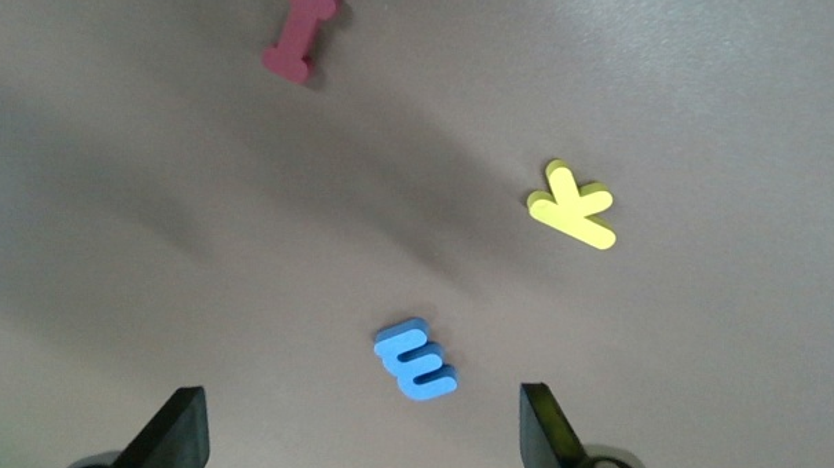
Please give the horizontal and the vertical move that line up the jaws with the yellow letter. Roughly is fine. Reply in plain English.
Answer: The offset is 7 cm to the right and 5 cm up.
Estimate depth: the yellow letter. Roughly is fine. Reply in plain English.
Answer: Close to 18 cm.
